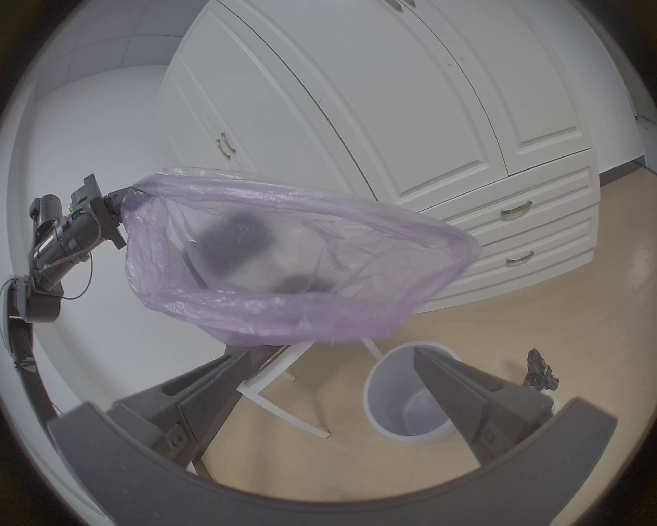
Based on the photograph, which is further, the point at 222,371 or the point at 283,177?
the point at 283,177

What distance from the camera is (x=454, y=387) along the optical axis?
0.177 ft

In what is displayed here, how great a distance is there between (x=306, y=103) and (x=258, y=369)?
2.460 ft

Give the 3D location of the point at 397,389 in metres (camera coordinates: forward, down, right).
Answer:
(0.420, 0.355, 0.196)

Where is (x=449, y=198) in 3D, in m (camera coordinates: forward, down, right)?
(0.438, -0.189, 0.354)

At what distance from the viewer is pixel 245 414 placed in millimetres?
728

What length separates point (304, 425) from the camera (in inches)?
17.04

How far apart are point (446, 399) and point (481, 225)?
0.586 meters

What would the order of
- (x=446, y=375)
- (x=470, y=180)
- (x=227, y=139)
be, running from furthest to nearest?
(x=227, y=139) > (x=470, y=180) > (x=446, y=375)

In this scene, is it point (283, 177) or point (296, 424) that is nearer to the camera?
point (296, 424)

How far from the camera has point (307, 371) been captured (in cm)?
81.5

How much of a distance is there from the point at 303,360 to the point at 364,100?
1.129 metres

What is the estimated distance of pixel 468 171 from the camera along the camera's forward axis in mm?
375

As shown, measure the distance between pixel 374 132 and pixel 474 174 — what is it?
0.303 metres

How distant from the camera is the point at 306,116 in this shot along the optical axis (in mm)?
452

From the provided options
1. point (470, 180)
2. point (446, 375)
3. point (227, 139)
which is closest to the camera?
point (446, 375)

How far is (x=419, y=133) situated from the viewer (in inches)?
14.83

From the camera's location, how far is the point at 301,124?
0.468m

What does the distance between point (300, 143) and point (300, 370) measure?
1.009m

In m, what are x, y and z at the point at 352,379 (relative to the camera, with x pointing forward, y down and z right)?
(0.645, 0.475, 0.100)

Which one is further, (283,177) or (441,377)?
(283,177)

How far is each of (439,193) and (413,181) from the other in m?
0.084

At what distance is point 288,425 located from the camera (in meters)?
0.579
